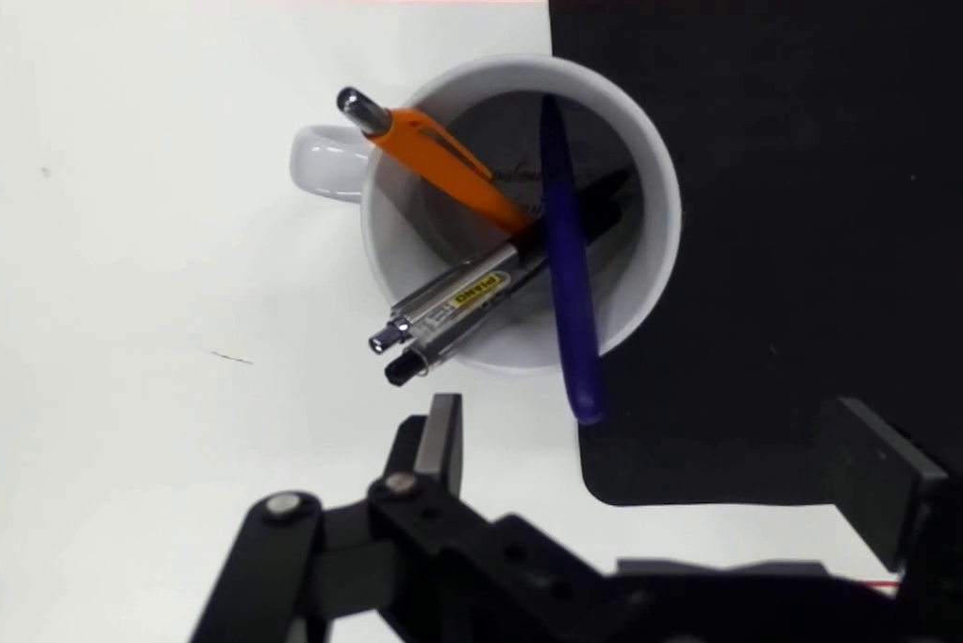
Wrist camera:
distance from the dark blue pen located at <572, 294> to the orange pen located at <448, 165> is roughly 5 centimetres
